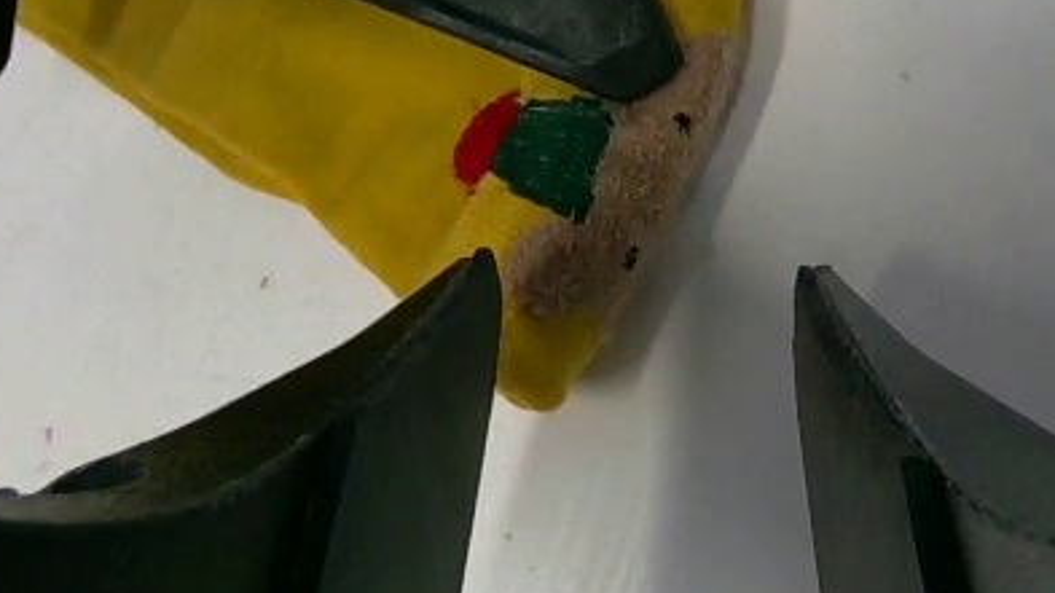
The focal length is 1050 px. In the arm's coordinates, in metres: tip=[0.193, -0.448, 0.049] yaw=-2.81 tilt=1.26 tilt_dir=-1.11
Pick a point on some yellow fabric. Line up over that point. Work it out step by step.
Yellow fabric: at (323, 100)
Going straight down, the gripper lands at: (725, 330)
Gap right in the picture ≈ -0.080 m
Gap up in the picture ≈ 0.049 m
Picture right, in the arm's axes = (cos(yaw), sin(yaw)) = (cos(-2.81), sin(-2.81)) = (-0.946, -0.326)
Picture up, in the arm's axes = (-sin(yaw), cos(yaw)) = (0.326, -0.946)
Move = gap right × picture right + gap up × picture up = -0.080 × (-0.946, -0.326) + 0.049 × (0.326, -0.946) = (0.092, -0.020) m
New position = tip + move = (0.193, -0.448) + (0.092, -0.020) = (0.285, -0.468) m
Length of the move = √(0.092² + (-0.020)²) = 0.094 m
Lined up before moving (within 0.02 m)? 0.094 ≥ 0.02, so no
